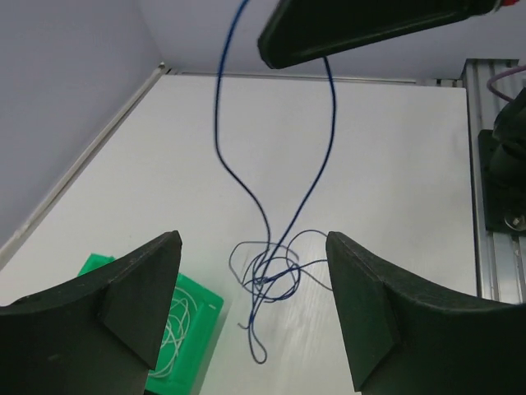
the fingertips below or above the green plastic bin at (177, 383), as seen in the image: above
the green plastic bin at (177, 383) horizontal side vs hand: left
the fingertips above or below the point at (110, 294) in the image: above
